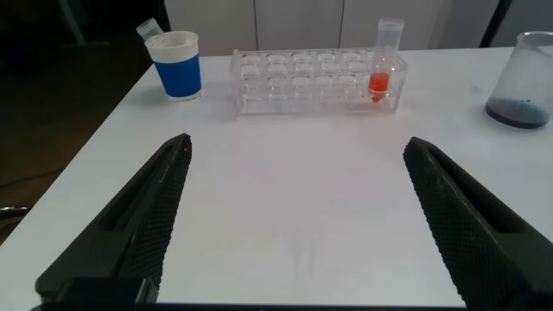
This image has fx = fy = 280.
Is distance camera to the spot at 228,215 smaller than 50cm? Yep
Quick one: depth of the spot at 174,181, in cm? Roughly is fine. Around 10cm.
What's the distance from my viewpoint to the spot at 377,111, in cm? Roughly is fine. Looks like 41cm.
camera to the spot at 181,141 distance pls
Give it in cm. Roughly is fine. Roughly 11cm from the viewpoint.
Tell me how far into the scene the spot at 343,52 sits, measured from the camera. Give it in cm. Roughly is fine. The spot at 343,52 sits about 42cm away.
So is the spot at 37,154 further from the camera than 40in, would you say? Yep
